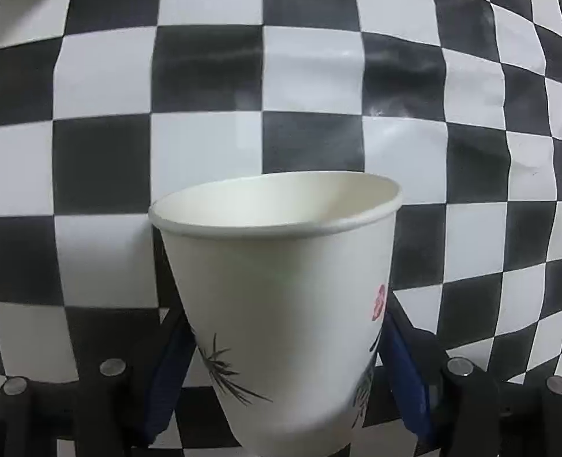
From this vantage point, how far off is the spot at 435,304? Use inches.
Around 6 in.
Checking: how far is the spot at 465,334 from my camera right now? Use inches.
It's 7 in away.
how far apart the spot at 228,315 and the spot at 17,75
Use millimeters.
My estimate is 138 mm.
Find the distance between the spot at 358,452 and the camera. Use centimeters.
Approximately 17 cm.
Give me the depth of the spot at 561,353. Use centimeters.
About 20 cm.
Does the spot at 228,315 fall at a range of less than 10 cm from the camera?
Yep.
